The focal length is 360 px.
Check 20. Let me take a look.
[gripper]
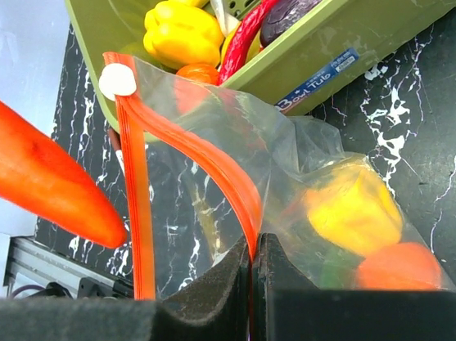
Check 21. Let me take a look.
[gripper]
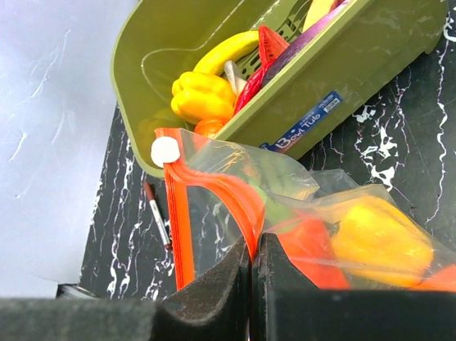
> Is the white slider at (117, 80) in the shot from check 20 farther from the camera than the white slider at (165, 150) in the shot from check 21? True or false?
False.
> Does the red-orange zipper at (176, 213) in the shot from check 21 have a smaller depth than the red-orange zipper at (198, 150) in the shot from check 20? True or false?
False.
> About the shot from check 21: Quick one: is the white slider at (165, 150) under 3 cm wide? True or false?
True.
